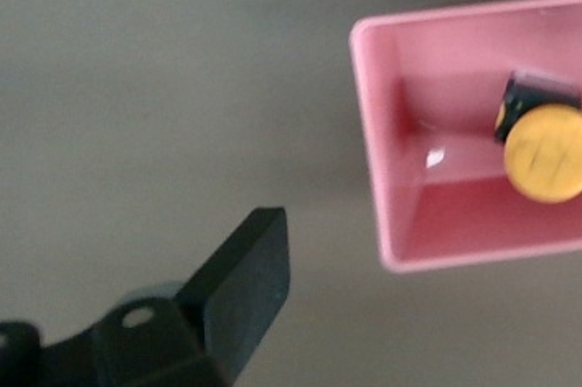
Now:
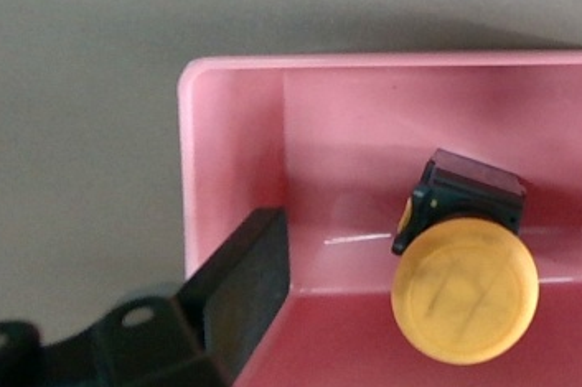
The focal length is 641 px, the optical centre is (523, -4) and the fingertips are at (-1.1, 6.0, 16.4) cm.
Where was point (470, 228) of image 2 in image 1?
[552, 112]
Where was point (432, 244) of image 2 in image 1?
[528, 124]
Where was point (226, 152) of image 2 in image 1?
[378, 83]
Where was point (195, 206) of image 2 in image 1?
[370, 122]
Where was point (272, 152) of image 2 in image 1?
[397, 83]
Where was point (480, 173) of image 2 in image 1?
[547, 85]
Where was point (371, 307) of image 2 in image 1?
[477, 185]
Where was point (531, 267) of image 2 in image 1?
out of view
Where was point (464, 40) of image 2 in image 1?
out of view
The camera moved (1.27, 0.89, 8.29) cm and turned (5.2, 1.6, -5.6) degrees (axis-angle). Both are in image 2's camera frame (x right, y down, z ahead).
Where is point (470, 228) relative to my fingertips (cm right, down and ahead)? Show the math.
In image 1: (552, 112)
Lens distortion: small
With the camera's turn undone = (552, 112) rotated by (-5.2, -1.6, 5.6) degrees = (520, 175)
Shift in y = 175 − 228 = -53 px
Pixels from centre = 175 − (-4) = 179 px
Depth = (focal length × move down − pixels from centre × move ahead) / shift = (641 × 0.89 − 179 × 8.29) / (-53) = (570.49 − 1483.91) / (-53) = -913.42 / (-53) = 17.2 cm
Right of the camera = (x − centre x) × depth / focal length = (470 − 523) × 17.2 / 641 = -1.4 cm
Down from the camera = (y − centre y) × depth / focal length = (228 − (-4)) × 17.2 / 641 = 6.2 cm
From the fingertips = (right, down, depth) − fingertips = (-1.4, 6.2, 17.2) − (-1.1, 6.0, 16.4) = (-0.3, 0.2, 0.8) cm
Is that point where the fingertips would close? maybe
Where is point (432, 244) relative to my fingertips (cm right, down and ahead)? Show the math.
In image 1: (528, 124)
Lens distortion: small
With the camera's turn undone = (528, 124) rotated by (-5.2, -1.6, 5.6) degrees = (494, 185)
Shift in x = 494 − 432 = 62 px
Pixels from centre = 494 − 523 = -29 px
Depth = (focal length × move right − pixels from centre × move ahead) / shift = (641 × 1.27 − (-29) × 8.29) / 62 = (814.07 − (-240.41)) / 62 = 1054.48 / 62 = 17.0 cm
Right of the camera = (x − centre x) × depth / focal length = (432 − 523) × 17.0 / 641 = -2.4 cm
Down from the camera = (y − centre y) × depth / focal length = (244 − (-4)) × 17.0 / 641 = 6.6 cm
From the fingertips = (right, down, depth) − fingertips = (-2.4, 6.6, 17.0) − (-1.1, 6.0, 16.4) = (-1.3, 0.6, 0.6) cm
Is that point where the fingertips would close? yes
